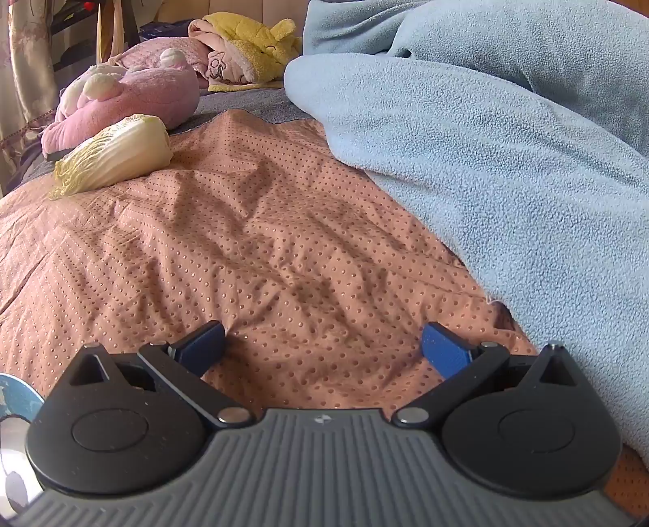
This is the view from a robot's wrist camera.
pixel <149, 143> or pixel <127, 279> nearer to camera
Looks like pixel <127, 279>.

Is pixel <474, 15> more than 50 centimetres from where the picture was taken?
No

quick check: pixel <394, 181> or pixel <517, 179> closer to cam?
Pixel <517, 179> is nearer the lens.

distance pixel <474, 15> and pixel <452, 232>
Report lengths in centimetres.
About 24.6 centimetres.

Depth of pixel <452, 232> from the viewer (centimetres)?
Roughly 15.9 centimetres from the viewpoint.

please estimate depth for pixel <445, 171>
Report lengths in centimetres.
Maybe 15.8 centimetres.

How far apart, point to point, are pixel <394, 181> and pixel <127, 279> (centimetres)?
Roughly 19.2 centimetres in a straight line.

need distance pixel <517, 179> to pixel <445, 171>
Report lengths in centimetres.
Approximately 4.2 centimetres.

